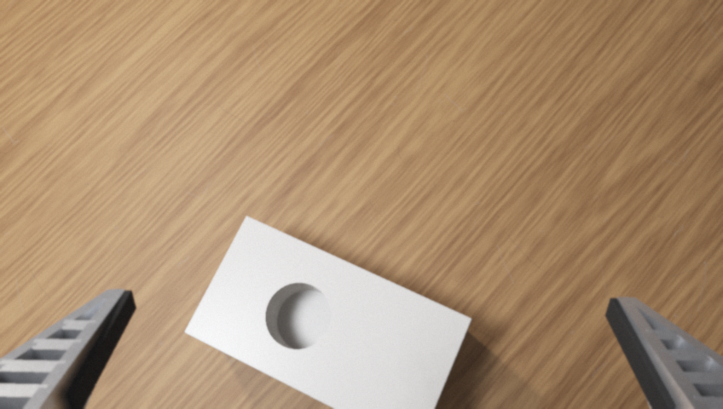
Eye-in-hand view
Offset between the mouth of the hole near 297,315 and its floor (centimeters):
3.3
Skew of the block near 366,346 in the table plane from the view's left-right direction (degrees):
25
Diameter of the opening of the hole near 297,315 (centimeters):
3.8
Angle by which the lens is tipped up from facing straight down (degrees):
16
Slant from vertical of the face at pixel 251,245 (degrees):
90
